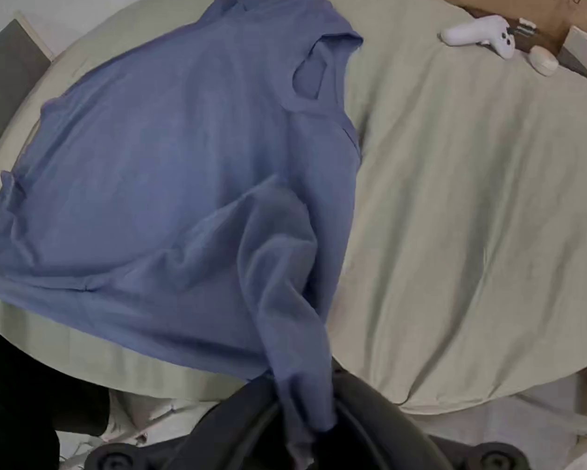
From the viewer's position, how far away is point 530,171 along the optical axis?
181 millimetres

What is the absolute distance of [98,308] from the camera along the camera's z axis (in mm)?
179

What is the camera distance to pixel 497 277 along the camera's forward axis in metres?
0.166

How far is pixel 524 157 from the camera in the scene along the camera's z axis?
0.187 metres

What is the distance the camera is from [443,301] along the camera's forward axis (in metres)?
0.164

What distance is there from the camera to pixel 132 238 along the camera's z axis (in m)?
0.200

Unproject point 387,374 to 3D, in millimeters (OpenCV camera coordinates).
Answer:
(65, 97, 160)

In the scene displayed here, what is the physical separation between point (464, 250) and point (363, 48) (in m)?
0.262

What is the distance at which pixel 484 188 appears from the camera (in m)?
0.184

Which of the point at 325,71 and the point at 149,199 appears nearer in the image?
the point at 149,199

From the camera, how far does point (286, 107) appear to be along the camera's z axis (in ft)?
0.738

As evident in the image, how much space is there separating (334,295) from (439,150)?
15.4 cm

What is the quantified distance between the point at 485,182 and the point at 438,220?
6.4 centimetres

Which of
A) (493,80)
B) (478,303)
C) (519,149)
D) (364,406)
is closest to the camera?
(364,406)

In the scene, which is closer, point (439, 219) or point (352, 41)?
point (439, 219)

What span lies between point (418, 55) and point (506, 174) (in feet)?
0.597

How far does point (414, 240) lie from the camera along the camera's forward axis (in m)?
0.179

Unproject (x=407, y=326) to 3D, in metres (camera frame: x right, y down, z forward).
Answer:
(0.078, 0.063, 0.164)

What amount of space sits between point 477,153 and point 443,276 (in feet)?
0.406

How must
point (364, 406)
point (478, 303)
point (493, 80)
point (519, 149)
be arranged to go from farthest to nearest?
point (493, 80)
point (519, 149)
point (478, 303)
point (364, 406)

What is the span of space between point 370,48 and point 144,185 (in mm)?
296

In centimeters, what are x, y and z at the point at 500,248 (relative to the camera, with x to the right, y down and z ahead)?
(16.3, 0.8, 16.6)

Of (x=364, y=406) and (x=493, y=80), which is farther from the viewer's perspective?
(x=493, y=80)
